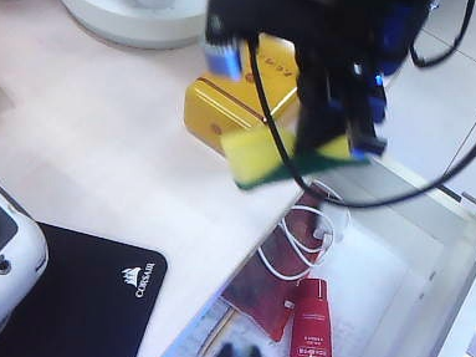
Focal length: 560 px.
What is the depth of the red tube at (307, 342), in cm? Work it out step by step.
Physical size ≈ 4.4 cm
Endpoints: (290, 342), (331, 342)
Apparent size = 331 - 290 = 41 px
Distance from the camera = focal length × physical size / apparent size = 560 × 4.4 / 41 = 60.1 cm
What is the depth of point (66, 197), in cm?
48.6
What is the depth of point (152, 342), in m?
0.43
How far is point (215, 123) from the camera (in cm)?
51.7
